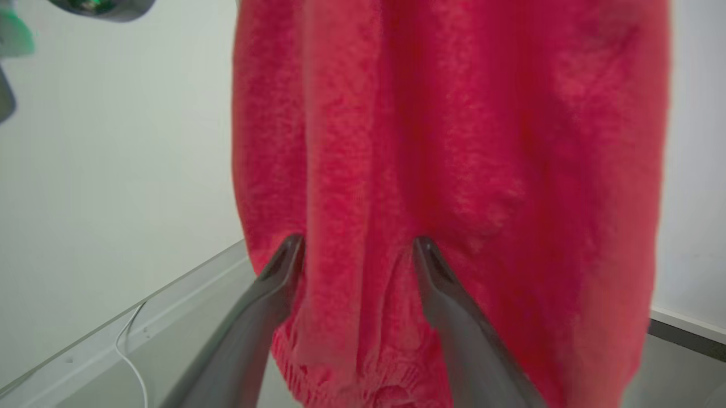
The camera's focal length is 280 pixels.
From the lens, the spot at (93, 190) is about 47.7 centimeters away.
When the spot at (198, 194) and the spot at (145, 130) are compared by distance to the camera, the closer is the spot at (145, 130).
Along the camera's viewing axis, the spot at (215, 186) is 66.7 centimeters out.
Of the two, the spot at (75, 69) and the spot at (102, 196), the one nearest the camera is the spot at (75, 69).
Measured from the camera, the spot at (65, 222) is 45.7 centimeters away.
